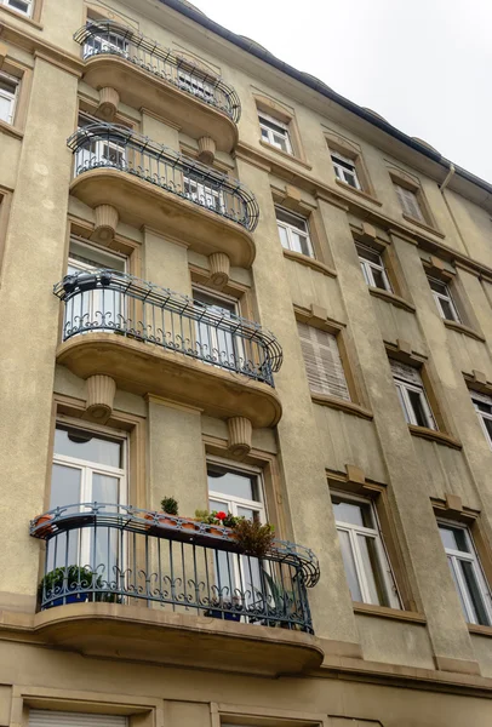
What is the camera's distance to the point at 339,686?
10008 mm

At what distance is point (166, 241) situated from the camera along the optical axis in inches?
544

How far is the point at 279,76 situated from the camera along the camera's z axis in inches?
803

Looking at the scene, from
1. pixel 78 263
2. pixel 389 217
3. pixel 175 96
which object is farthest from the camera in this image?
pixel 389 217

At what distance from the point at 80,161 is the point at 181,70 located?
218 inches

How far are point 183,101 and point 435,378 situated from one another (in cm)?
812

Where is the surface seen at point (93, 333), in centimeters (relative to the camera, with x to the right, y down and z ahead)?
(-213, -42, 1054)

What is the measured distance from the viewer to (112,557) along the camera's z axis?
370 inches

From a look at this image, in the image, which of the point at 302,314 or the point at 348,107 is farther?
the point at 348,107

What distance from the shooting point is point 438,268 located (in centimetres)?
2012

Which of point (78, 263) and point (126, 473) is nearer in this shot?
point (126, 473)

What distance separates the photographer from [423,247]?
20.3 metres

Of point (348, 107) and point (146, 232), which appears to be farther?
point (348, 107)

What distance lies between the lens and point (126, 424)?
35.8ft

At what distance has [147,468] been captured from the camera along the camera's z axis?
10438mm

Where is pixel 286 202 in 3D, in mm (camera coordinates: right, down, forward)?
(958, -3789, 17719)

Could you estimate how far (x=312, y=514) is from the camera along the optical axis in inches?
454

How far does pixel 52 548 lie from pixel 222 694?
266cm

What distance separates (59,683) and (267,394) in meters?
5.33

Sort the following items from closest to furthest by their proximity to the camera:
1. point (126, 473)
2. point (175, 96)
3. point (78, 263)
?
1. point (126, 473)
2. point (78, 263)
3. point (175, 96)

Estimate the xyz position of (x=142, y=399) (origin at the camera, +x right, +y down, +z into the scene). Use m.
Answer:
(-1.55, 0.54, 11.26)

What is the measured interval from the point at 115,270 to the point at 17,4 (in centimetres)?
764

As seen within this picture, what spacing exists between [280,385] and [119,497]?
3.86 m
